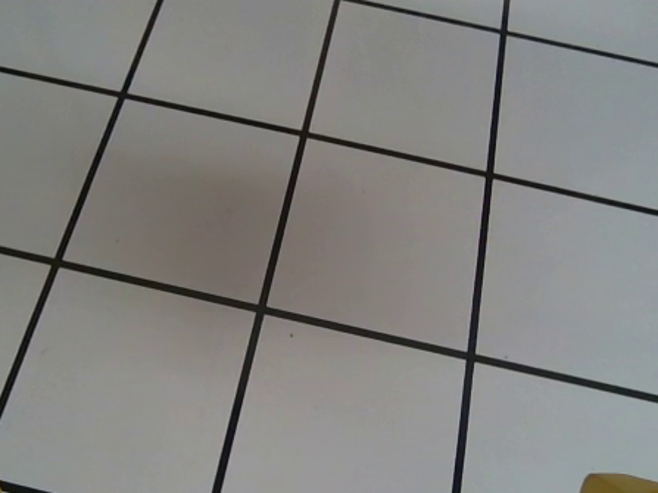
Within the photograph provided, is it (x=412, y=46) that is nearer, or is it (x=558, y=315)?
(x=558, y=315)

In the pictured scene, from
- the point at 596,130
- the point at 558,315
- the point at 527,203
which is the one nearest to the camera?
the point at 558,315

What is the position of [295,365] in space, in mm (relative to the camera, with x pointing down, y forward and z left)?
(54, 261, 15)

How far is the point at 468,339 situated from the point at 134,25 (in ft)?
0.821

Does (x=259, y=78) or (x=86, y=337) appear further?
(x=259, y=78)

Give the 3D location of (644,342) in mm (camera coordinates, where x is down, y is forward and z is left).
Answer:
(46, 287, -150)

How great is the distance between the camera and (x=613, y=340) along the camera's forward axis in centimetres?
28.6

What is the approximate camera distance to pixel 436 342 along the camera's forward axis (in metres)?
0.274

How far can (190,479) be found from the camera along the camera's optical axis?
0.768 feet

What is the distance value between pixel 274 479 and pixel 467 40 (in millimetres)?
268

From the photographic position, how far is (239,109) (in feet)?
1.036

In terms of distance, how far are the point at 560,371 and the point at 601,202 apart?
0.098m

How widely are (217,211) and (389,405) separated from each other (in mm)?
125

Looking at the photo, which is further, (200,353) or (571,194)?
(571,194)

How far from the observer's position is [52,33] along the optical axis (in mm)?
323

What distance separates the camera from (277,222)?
0.290 metres

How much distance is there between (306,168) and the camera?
0.305 meters

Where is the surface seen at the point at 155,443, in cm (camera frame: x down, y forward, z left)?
(8.4, 23.8, 7.4)

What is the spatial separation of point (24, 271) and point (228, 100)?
0.138m

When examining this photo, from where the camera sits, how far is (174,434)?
0.241 metres

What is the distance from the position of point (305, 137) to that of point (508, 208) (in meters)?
0.112

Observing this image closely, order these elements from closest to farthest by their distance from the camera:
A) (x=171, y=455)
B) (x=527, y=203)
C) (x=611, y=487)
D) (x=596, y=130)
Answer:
(x=611, y=487), (x=171, y=455), (x=527, y=203), (x=596, y=130)

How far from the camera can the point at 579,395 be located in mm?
272
